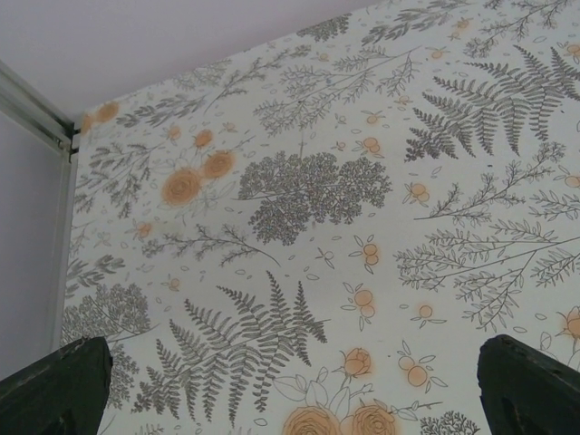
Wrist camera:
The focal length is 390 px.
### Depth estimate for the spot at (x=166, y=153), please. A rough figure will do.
39 centimeters

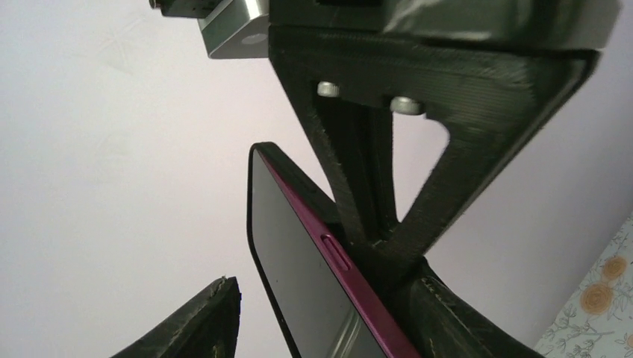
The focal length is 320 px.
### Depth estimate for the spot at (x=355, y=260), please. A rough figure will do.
11 centimeters

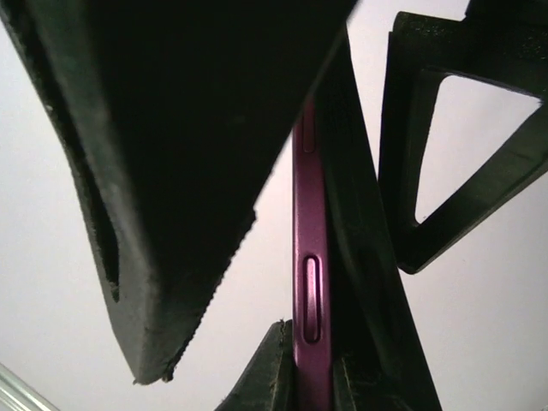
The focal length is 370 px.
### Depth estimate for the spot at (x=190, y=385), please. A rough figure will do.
58 centimeters

